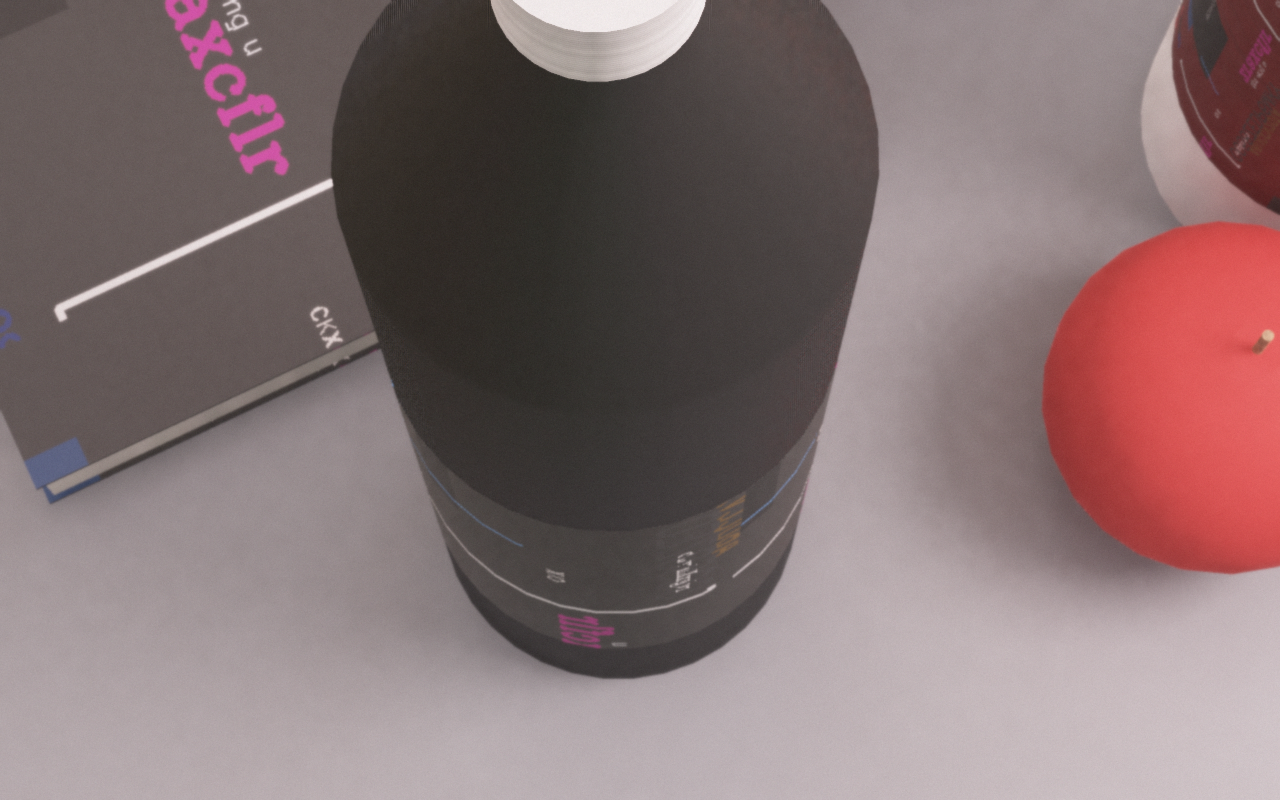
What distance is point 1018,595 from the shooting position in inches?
24.60

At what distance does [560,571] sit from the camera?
509 millimetres

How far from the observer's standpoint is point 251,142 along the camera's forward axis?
25.28 inches

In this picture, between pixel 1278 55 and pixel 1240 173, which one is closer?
pixel 1278 55

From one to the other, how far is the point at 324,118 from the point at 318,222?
0.028 meters

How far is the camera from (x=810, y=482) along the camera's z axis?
63.3 cm

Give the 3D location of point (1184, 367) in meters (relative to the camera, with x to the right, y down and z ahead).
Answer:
(0.120, -0.007, 0.564)

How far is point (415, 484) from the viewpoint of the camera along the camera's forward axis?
633 millimetres

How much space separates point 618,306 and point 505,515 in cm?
10.7

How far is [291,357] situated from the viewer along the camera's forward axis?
2.055ft

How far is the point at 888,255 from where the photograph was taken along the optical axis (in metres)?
0.650

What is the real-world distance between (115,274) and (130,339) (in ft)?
0.058

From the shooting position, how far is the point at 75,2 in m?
0.653

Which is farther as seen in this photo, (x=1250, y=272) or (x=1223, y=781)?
(x=1223, y=781)

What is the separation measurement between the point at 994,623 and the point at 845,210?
24.7 cm

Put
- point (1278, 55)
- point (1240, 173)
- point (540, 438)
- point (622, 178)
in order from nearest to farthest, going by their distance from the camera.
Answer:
point (622, 178), point (540, 438), point (1278, 55), point (1240, 173)

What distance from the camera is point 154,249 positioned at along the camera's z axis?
63.4 centimetres

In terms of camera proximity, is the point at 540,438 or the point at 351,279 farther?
the point at 351,279

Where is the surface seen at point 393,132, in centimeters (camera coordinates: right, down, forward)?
(-3.7, -4.0, 38.6)

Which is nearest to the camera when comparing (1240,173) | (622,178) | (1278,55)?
(622,178)

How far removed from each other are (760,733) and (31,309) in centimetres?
20.7

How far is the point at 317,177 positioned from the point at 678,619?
15.8 cm

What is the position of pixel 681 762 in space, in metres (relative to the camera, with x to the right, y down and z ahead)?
(0.010, 0.087, 0.614)
